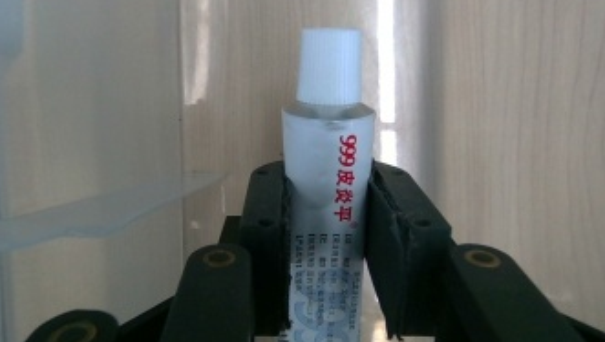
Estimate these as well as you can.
### What is the range offset of pixel <571, 130> behind pixel <417, 222>, in m?
0.070 metres

### Looking at this photo, would you say the small white tube @ <329, 178> is nearer to the camera than pixel <538, 218>? (yes/no)
Yes

### Tell me the distance from the viewpoint to pixel <530, 205>. (Unit: m)
0.149 metres

### Length of the straight line joining the small white tube @ <329, 178> and pixel <201, 145>, in m?
0.070 metres

### Tell me if pixel <509, 306> is farther away than pixel <541, 128>. (yes/no)
No

### What's the camera depth reading for pixel <201, 145>, in m?
0.144 metres

